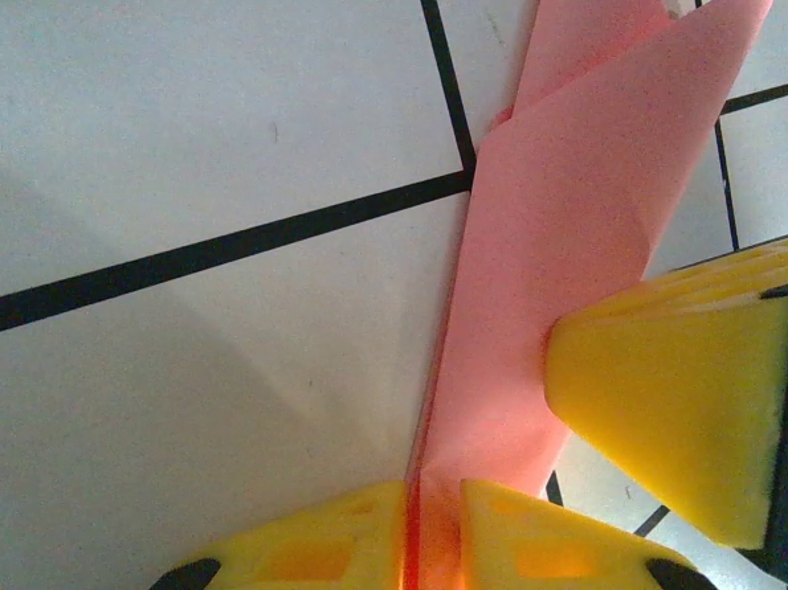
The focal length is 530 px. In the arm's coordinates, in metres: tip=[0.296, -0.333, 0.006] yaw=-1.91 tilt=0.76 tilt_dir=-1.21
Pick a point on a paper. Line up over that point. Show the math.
Paper: at (580, 180)
Where the gripper would land: (429, 503)
Error right in the picture: about 0.036 m
Error up in the picture: about 0.063 m
Picture right, in the arm's axes = (cos(yaw), sin(yaw)) = (cos(-1.91), sin(-1.91)) = (-0.333, -0.943)
Picture up, in the arm's axes = (-sin(yaw), cos(yaw)) = (0.943, -0.333)
Move = error right * picture right + error up * picture up = 0.036 * (-0.333, -0.943) + 0.063 * (0.943, -0.333) = (0.047, -0.055) m
Goal = tip + move = (0.296, -0.333) + (0.047, -0.055) = (0.343, -0.388) m
Length of the move = sqrt(0.047^2 + (-0.055)^2) = 0.072 m
Lined up to begin with (within 0.02 m)? 0.072 >= 0.02, so no
